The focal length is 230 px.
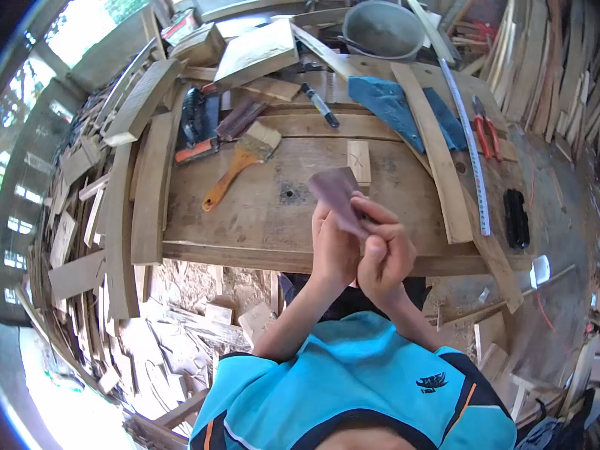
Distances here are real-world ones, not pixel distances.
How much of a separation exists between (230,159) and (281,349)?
1.077 feet

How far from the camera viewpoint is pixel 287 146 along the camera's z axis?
0.391m

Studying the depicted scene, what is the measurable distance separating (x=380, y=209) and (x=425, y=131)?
239 mm

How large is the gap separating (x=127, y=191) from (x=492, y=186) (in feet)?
2.437

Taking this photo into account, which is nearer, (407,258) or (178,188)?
(407,258)

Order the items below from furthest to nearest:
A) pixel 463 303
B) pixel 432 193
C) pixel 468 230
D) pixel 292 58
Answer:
pixel 463 303
pixel 292 58
pixel 432 193
pixel 468 230

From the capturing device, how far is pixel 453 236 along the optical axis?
283 mm

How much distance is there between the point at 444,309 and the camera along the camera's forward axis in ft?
3.277

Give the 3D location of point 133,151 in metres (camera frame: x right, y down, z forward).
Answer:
(-0.395, -0.172, 0.421)

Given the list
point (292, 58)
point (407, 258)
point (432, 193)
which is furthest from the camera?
point (292, 58)

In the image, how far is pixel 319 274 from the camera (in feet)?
0.778

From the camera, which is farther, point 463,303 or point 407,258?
point 463,303

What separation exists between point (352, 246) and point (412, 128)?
26.6 centimetres

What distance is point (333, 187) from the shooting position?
218 millimetres

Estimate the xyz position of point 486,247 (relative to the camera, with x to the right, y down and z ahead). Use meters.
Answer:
(0.297, 0.036, 0.281)

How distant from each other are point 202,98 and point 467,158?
57.9 centimetres

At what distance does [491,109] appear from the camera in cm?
35.3

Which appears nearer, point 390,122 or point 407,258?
point 407,258

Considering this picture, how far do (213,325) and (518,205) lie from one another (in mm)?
1408

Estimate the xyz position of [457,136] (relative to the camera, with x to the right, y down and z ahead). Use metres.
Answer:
(0.299, -0.174, 0.344)

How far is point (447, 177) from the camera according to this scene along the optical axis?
0.305m

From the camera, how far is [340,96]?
0.416m

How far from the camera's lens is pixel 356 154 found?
356mm
